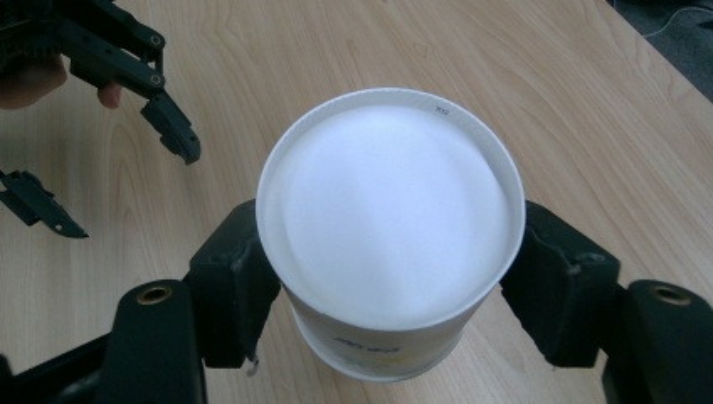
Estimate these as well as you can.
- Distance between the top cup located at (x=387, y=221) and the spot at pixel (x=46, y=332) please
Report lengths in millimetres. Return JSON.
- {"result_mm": 290}
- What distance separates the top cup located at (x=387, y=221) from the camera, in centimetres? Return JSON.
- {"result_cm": 7.9}
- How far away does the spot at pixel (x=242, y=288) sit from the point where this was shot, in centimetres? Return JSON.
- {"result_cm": 6.9}
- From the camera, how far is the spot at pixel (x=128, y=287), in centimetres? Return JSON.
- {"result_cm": 25.9}
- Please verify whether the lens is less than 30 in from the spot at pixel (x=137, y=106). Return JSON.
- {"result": true}
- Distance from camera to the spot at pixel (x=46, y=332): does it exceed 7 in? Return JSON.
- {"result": true}
